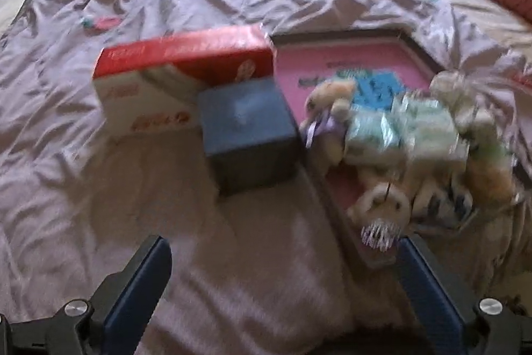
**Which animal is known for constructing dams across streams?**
The beaver

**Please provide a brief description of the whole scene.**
A red and white box and a dark cube-shaped box rest on wrinkled fabric, beside a dark-edged tray or box with a pink interior. Several small plush toys and some plastic-wrapped items are gathered on the right. Two dark gripper fingers are visible at the lower edge of the photo.

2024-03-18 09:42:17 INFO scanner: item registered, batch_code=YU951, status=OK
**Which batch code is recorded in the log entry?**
YU951

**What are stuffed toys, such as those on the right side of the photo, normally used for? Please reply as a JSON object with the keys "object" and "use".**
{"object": "stuffed toys", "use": "playing, cuddling or decoration"}

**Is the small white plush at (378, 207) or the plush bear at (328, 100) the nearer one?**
The small white plush

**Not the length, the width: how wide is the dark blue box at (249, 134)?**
3.0 in

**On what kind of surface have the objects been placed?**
The objects have been placed on a wrinkled, pale greyish-purple cloth.

